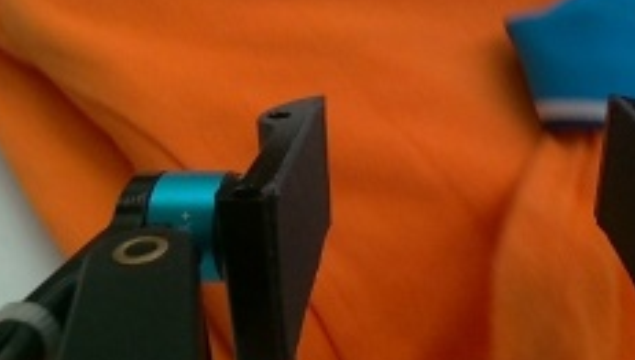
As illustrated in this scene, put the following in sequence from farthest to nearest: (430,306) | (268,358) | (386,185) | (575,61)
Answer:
(575,61)
(386,185)
(430,306)
(268,358)

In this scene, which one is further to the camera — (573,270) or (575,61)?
(575,61)

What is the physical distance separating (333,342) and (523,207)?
0.069 m

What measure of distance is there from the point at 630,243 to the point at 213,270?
0.065 m

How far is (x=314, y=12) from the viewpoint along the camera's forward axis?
0.689ft

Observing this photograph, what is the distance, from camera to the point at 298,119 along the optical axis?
9.9 centimetres

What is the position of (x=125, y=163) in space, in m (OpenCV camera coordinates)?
(-0.047, -0.004, 0.158)

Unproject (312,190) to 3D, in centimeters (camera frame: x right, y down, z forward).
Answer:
(-0.1, 0.2, 9.9)

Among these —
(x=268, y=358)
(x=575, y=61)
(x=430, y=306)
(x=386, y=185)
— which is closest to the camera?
(x=268, y=358)

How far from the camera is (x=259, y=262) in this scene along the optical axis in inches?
3.16

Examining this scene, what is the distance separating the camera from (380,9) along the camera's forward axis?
219mm

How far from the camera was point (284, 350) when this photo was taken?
86 millimetres

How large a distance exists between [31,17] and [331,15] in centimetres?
9.1

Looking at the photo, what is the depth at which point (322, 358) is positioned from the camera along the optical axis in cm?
13.4

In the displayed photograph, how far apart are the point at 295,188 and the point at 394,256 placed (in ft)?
0.262

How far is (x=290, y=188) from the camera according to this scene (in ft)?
0.279

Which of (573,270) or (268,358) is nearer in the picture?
(268,358)

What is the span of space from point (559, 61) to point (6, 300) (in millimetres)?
177

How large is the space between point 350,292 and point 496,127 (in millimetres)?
79

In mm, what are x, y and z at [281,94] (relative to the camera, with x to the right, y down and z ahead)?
(-10, -26, 187)

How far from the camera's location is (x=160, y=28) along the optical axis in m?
0.191

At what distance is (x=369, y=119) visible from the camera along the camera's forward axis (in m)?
0.187

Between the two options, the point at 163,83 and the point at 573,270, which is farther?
the point at 163,83
